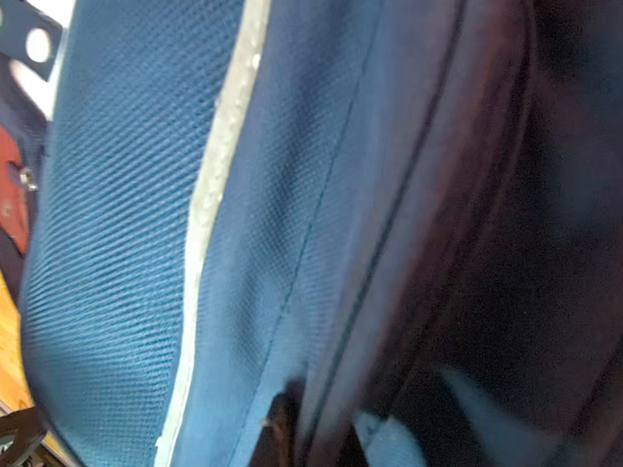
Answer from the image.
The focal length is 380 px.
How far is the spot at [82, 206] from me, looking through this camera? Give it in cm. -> 12.2
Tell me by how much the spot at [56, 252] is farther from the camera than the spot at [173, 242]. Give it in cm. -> 2.3
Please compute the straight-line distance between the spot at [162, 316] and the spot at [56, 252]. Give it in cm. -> 4.7
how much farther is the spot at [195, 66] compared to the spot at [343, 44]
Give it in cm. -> 2.3
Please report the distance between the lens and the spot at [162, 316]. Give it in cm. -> 12.6
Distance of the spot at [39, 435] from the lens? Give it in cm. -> 19.3
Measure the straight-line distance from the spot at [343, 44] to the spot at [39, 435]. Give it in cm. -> 22.3
